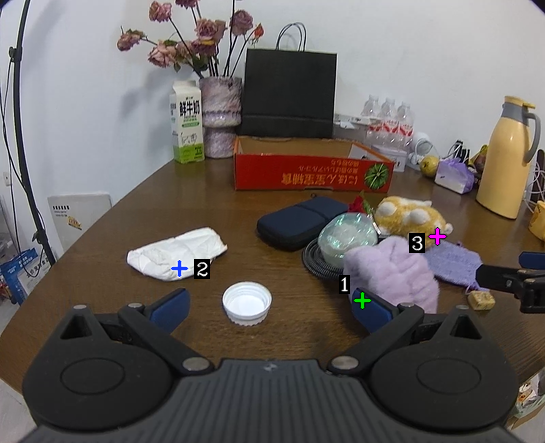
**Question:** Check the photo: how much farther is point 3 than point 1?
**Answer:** 13.8 cm.

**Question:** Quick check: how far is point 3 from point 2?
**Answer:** They're about 30.2 cm apart.

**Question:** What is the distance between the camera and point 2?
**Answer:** Estimated at 25.3 cm.

